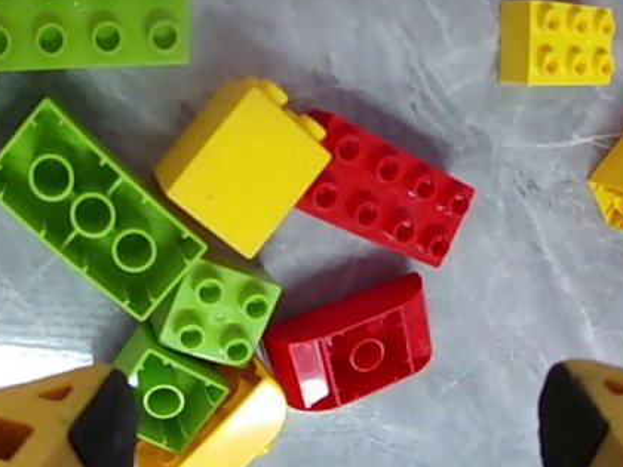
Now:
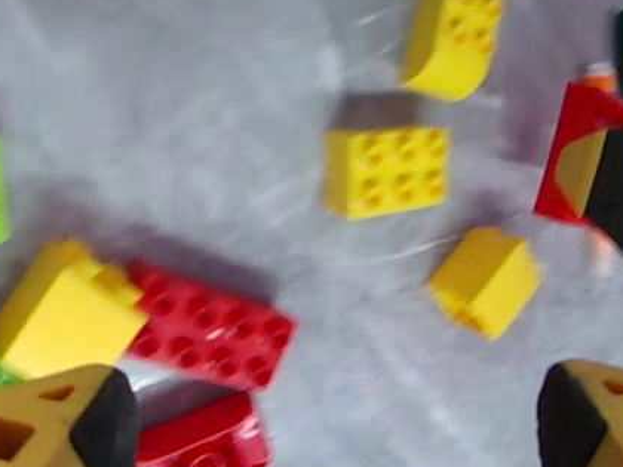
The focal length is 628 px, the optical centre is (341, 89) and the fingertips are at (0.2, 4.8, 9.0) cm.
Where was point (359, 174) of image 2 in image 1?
[537, 38]
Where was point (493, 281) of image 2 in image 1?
out of view
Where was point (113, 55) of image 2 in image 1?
out of view
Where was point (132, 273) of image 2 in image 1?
[314, 116]
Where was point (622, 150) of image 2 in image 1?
out of view
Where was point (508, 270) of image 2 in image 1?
out of view
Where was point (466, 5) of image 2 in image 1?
out of view
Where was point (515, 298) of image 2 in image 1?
out of view
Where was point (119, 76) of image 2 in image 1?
out of view
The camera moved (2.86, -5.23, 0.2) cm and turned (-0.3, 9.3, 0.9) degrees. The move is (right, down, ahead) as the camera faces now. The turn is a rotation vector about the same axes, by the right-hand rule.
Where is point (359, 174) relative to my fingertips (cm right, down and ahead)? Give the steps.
In image 1: (537, 38)
Lens distortion: small
Corrected for the turn = (537, 38) rotated by (0.3, -9.3, -0.9) degrees = (429, 34)
Shift in y = 34 − 174 = -140 px
Pixels from centre = 34 − 89 = -55 px
Depth = (focal length × move down − pixels from centre × move ahead) ÷ shift = (628 × (-5.23) − (-55) × 0.2) ÷ (-140) = (-3284.44 − (-11)) ÷ (-140) = -3273.44 ÷ (-140) = 23.4 cm
Right of the camera = (x − centre x) × depth ÷ focal length = (359 − 341) × 23.4 ÷ 628 = 0.7 cm
Down from the camera = (y − centre y) × depth ÷ focal length = (174 − 89) × 23.4 ÷ 628 = 3.2 cm
Offset = (right, down, depth) − fingertips = (0.7, 3.2, 23.4) − (0.2, 4.8, 9.0) = (0.5, -1.6, 14.4) cm
Between the fingers? no
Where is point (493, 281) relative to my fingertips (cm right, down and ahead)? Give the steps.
In image 1: out of view, so can't triangulate
Depth ≈ 26.3 cm
Right of the camera ≈ 6.8 cm
Down from the camera ≈ 8.6 cm
Offset = (right, down, depth) − fingertips = (6.8, 8.6, 26.3) − (0.2, 4.8, 9.0) = (6.6, 3.8, 17.3) cm
Between the fingers? no
